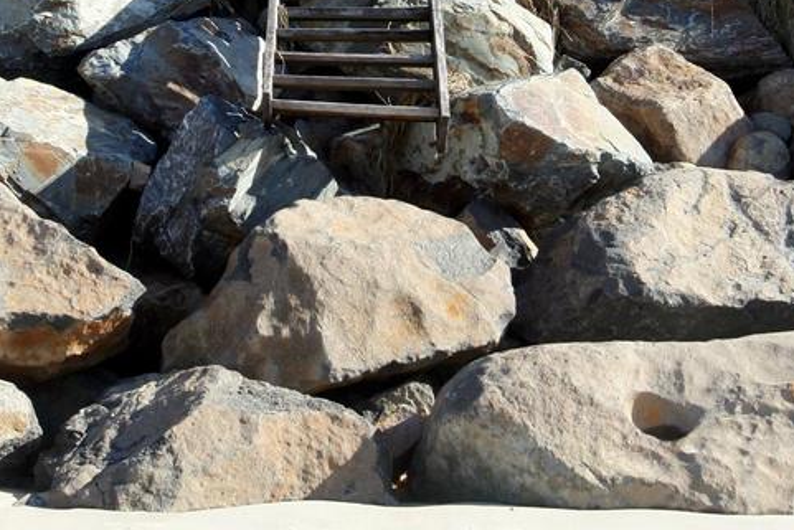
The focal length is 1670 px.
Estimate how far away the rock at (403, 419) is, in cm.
526.6
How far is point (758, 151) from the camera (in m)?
7.047
